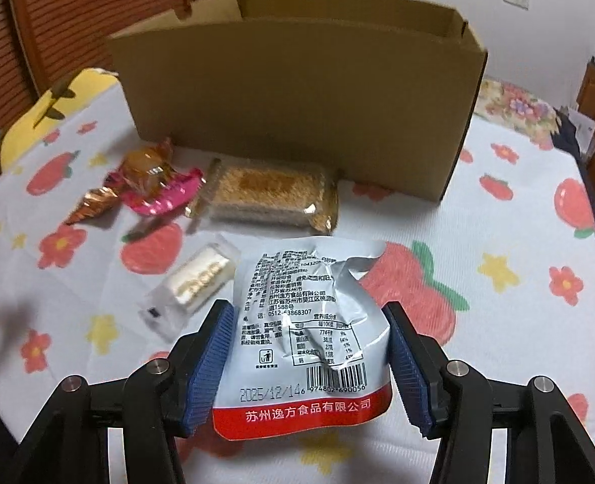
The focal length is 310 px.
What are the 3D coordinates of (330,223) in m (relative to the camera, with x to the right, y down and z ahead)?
(0.021, -0.011, 0.194)

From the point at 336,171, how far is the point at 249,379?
165 mm

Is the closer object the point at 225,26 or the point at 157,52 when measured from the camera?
the point at 225,26

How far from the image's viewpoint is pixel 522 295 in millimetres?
165

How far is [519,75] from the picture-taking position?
139.1cm

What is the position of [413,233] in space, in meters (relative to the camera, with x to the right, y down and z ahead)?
(0.080, -0.005, 0.203)

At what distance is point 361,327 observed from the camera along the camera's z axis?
0.333 feet

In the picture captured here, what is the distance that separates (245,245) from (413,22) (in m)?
0.332

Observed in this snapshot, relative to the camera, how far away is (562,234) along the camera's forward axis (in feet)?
0.625

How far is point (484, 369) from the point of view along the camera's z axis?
140mm

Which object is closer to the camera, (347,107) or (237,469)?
(237,469)

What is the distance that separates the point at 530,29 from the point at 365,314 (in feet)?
7.003

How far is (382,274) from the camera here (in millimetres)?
184

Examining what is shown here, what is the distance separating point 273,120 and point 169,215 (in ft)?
0.348

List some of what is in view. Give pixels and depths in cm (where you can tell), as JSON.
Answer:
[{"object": "silver packet", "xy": [310, 337], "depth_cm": 10.0}, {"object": "pink wrapper", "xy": [164, 196], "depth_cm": 21.5}, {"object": "open cardboard box", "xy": [315, 95], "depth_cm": 18.8}, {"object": "clear grain-bar pack", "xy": [270, 196]}, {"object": "small white packet", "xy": [199, 281], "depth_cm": 17.0}]

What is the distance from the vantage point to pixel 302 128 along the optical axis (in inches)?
8.47

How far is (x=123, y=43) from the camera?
0.648 feet

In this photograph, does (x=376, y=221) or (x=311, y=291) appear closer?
(x=311, y=291)
